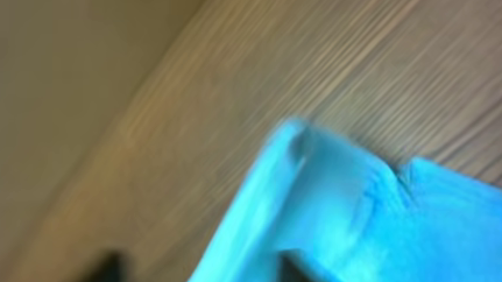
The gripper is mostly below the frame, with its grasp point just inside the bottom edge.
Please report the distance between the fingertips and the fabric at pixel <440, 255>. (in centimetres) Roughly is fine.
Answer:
Estimated at 24 centimetres.
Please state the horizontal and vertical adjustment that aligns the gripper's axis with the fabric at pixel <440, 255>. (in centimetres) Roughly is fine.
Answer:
The gripper should go 17 centimetres to the right and 12 centimetres down.
